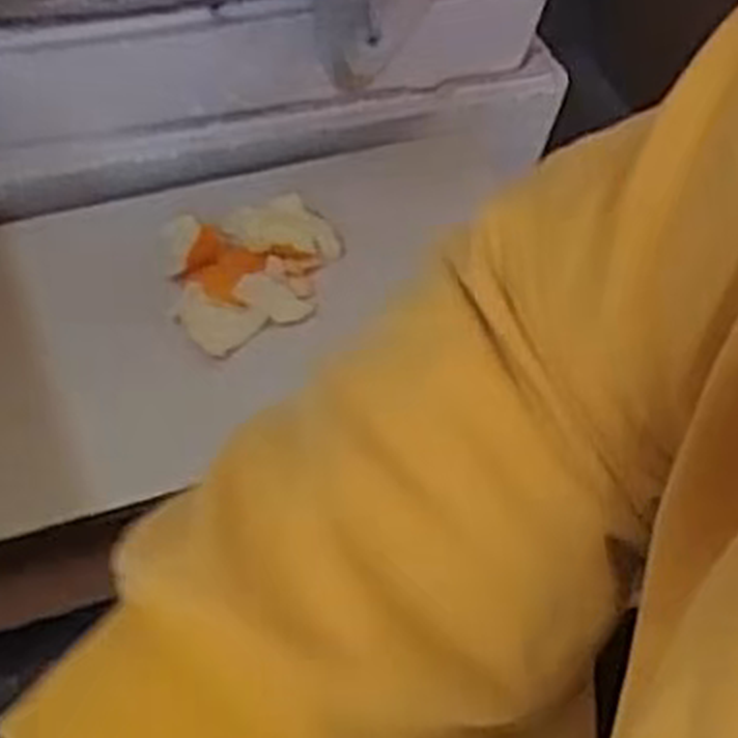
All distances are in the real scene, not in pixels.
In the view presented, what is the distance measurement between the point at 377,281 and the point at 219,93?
0.172m

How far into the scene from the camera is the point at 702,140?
28.7 centimetres

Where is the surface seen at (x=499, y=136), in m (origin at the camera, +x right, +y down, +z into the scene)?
(0.098, -0.175, 0.927)

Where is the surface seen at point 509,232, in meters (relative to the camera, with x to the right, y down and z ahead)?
(0.039, -0.038, 0.344)

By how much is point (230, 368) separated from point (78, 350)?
0.088 metres

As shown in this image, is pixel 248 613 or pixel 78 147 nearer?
pixel 248 613

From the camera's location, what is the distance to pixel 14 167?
802 millimetres

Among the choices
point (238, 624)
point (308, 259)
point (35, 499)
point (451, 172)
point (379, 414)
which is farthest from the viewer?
point (451, 172)

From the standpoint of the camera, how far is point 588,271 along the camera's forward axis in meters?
0.316

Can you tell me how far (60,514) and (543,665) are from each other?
388mm

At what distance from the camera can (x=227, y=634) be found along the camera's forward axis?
0.980ft

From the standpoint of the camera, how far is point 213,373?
73.4 cm

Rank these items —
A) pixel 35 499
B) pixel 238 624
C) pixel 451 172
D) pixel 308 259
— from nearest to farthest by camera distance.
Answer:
1. pixel 238 624
2. pixel 35 499
3. pixel 308 259
4. pixel 451 172

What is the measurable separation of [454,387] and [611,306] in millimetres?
47

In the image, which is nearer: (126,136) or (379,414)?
(379,414)

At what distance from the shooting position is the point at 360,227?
83.5 centimetres

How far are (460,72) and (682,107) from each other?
0.655 metres

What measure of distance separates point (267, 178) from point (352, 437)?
52.6 centimetres

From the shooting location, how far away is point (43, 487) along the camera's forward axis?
0.668 meters

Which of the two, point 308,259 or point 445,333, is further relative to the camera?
point 308,259

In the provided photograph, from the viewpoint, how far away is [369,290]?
32.01 inches

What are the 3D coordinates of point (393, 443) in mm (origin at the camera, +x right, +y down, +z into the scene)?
(6, 19, 330)

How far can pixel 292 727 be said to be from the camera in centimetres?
29.9
